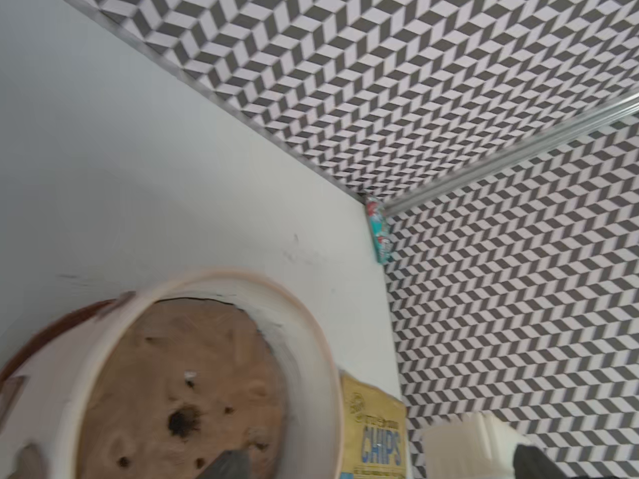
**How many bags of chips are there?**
One

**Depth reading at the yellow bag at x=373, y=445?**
Estimated at 0.569m.

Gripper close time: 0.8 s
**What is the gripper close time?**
0.8 s

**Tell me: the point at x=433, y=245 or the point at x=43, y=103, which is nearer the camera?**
The point at x=43, y=103 sits closer.

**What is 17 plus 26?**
43

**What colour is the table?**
White

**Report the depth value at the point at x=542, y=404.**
I'd estimate 0.633m.

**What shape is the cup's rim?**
Round

